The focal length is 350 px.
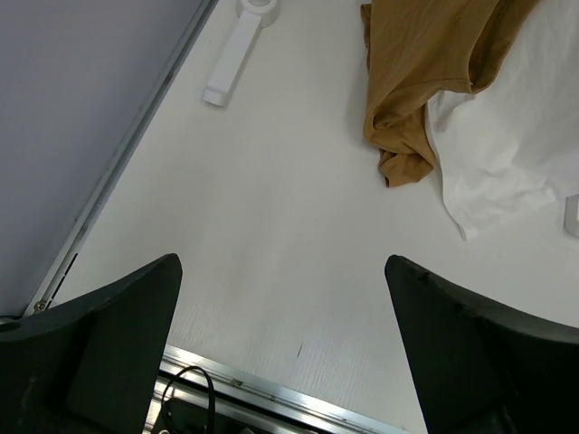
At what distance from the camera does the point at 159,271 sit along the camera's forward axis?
0.411 feet

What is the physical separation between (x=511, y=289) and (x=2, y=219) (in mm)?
582

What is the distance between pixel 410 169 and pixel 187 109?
12.19 inches

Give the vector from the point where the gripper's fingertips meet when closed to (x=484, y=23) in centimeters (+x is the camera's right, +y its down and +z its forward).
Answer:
(16.1, -18.2, 13.8)

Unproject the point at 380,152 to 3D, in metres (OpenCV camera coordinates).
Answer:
(0.123, -0.093, 0.483)

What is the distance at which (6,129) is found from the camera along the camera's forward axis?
1.023ft

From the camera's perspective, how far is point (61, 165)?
1.294ft

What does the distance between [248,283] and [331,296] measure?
0.100 m

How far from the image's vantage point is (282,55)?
51.5 cm

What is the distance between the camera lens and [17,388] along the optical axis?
0.198 feet

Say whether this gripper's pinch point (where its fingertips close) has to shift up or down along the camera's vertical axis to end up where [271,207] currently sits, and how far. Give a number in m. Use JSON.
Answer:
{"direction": "up", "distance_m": 0.035}

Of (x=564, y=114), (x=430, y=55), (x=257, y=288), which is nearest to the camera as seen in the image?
(x=430, y=55)

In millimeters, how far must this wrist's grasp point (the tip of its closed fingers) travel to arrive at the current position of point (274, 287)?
276

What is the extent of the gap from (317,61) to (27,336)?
52.6 cm

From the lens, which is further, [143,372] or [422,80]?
[422,80]

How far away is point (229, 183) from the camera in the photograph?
17.70 inches

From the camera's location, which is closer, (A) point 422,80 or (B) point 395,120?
(A) point 422,80

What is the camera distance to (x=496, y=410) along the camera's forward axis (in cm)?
7.3

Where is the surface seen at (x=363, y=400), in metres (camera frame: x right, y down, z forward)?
(0.081, 0.201, 0.391)

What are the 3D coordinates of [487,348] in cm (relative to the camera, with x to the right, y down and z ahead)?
(4.3, 2.8, 7.7)

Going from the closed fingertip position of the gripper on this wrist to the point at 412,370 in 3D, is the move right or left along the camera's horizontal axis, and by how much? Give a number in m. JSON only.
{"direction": "right", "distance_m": 0.045}

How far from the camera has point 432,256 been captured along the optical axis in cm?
44.8

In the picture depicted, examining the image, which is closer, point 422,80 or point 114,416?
point 114,416

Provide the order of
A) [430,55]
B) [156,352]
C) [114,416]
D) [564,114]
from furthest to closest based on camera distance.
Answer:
1. [564,114]
2. [430,55]
3. [156,352]
4. [114,416]

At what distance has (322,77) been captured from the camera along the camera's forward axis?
0.510 meters

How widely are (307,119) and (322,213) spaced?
0.450 ft

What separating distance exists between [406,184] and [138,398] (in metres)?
0.430
